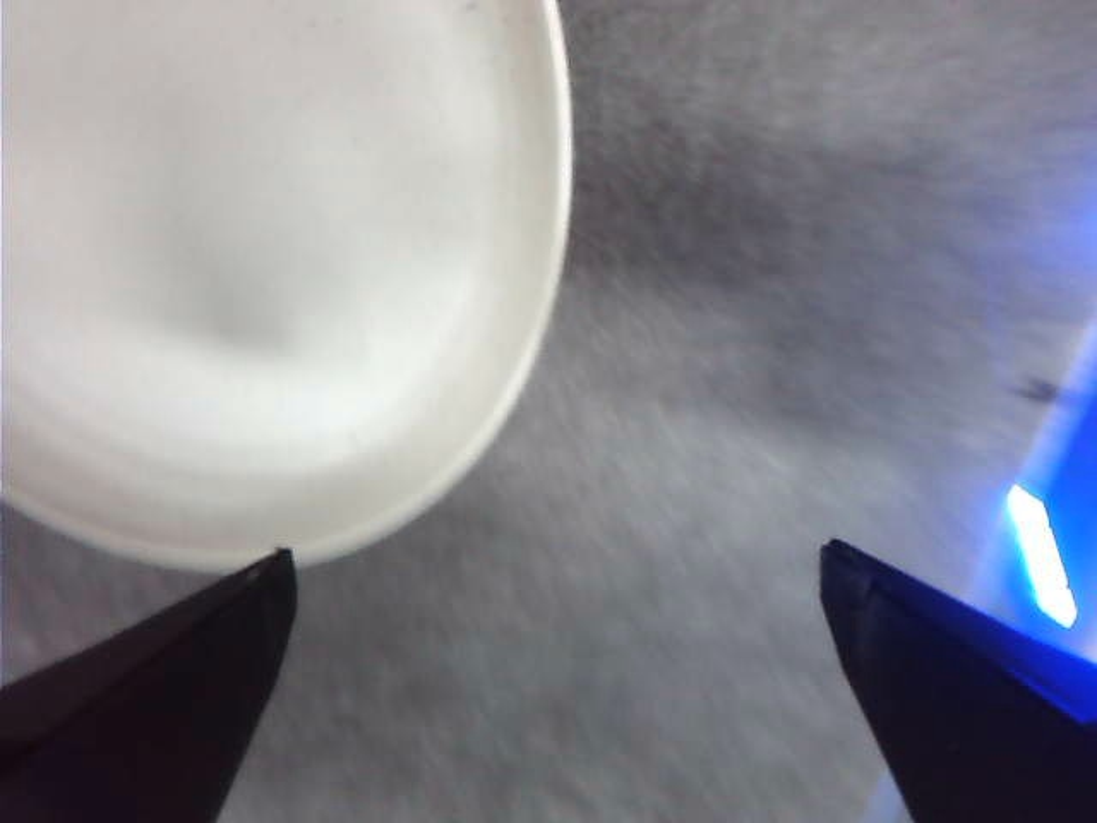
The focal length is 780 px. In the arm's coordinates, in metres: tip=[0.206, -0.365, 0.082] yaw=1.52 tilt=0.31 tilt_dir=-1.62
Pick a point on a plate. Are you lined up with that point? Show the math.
Plate: at (287, 213)
Going straight down, the gripper lands at: (648, 447)
Gap right in the image ≈ -0.078 m
Gap up in the image ≈ 0.053 m
Image right, in the arm's axes = (cos(yaw), sin(yaw)) = (cos(1.52), sin(1.52)) = (0.051, 0.999)
Image up, in the arm's axes = (-sin(yaw), cos(yaw)) = (-0.999, 0.051)
Move = gap right × image right + gap up × image up = -0.078 × (0.051, 0.999) + 0.053 × (-0.999, 0.051) = (-0.057, -0.075) m
New position = tip + move = (0.206, -0.365) + (-0.057, -0.075) = (0.149, -0.440) m
Length of the move = √((-0.057)² + (-0.075)²) = 0.094 m
Lined up (within 0.02 m)? 0.094 ≥ 0.02, so no
